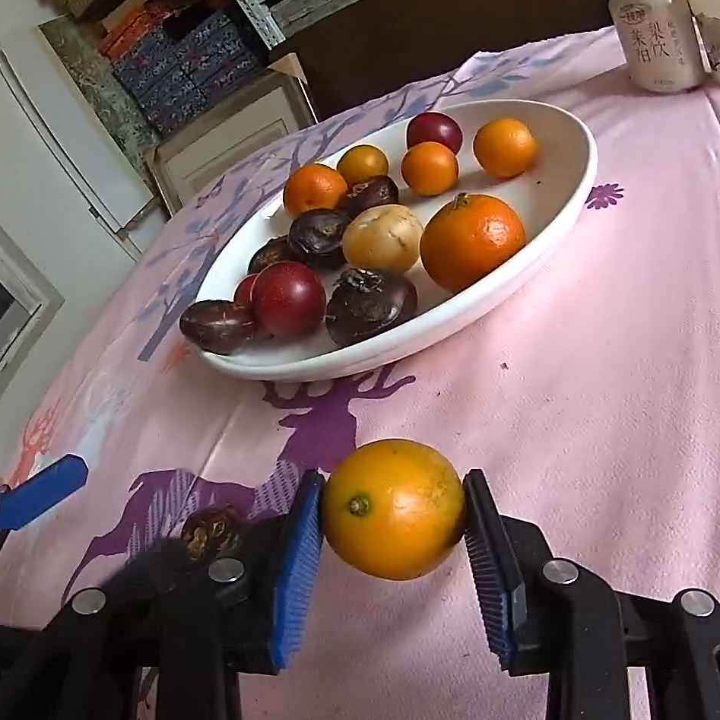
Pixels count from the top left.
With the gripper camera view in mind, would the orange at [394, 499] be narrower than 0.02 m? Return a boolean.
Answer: false
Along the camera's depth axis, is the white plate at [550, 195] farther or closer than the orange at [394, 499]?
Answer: farther
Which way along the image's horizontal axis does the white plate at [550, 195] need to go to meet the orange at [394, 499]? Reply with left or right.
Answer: left
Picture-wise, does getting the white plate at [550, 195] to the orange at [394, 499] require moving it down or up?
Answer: down
